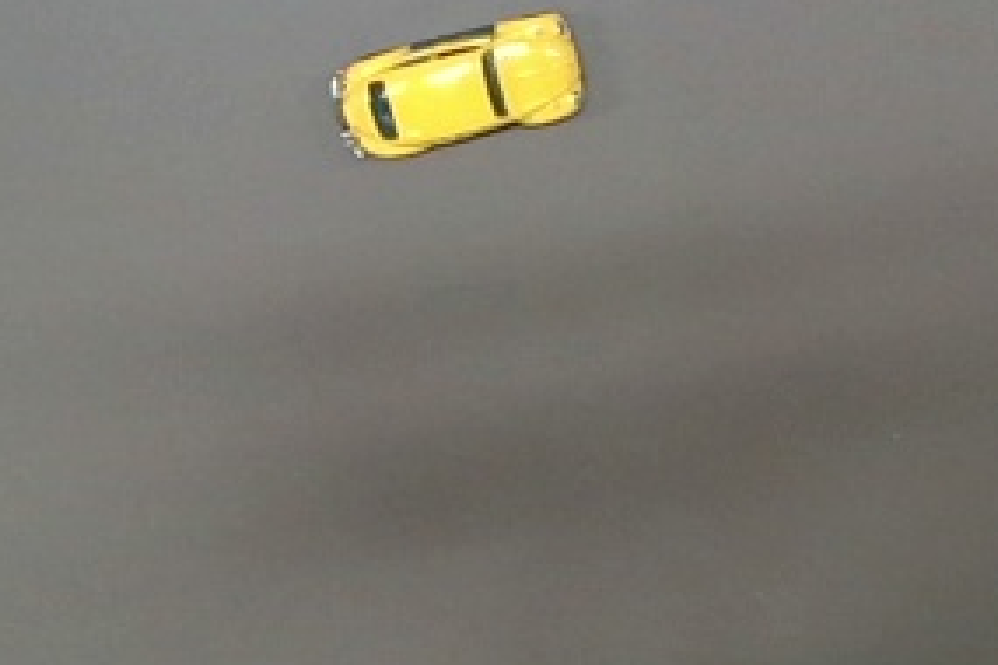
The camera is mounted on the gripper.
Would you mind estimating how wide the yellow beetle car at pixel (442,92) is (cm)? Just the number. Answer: 4.6
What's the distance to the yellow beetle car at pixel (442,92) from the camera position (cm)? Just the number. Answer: 58.4
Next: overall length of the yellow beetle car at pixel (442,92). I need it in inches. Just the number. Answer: 4.2
